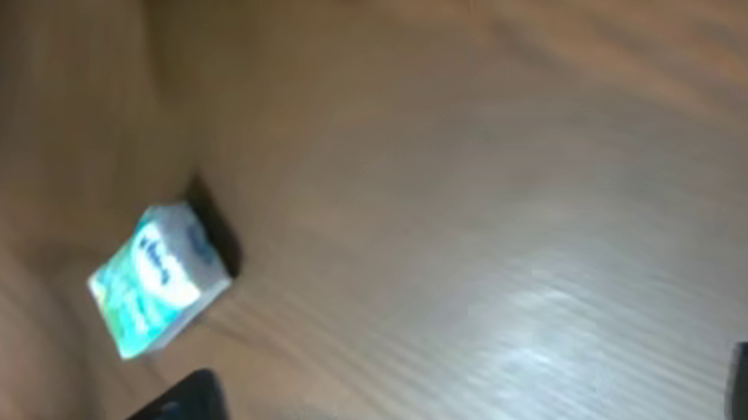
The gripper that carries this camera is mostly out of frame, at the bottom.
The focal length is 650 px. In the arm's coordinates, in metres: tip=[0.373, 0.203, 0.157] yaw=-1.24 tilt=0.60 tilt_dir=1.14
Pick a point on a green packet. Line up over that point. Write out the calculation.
Green packet: at (163, 279)
Spot straight below the gripper: (657, 264)
Gap right in the picture ≈ -0.233 m
Gap up in the picture ≈ -0.022 m
Picture right, in the arm's axes = (cos(yaw), sin(yaw)) = (cos(-1.24), sin(-1.24)) = (0.325, -0.946)
Picture up, in the arm's axes = (-sin(yaw), cos(yaw)) = (0.946, 0.325)
Move = gap right × picture right + gap up × picture up = -0.233 × (0.325, -0.946) + (-0.022) × (0.946, 0.325) = (-0.097, 0.213) m
Goal = tip + move = (0.373, 0.203) + (-0.097, 0.213) = (0.276, 0.416) m
Length of the move = √((-0.097)² + 0.213²) = 0.234 m
Lined up to begin with (within 0.02 m)? 0.234 ≥ 0.02, so no
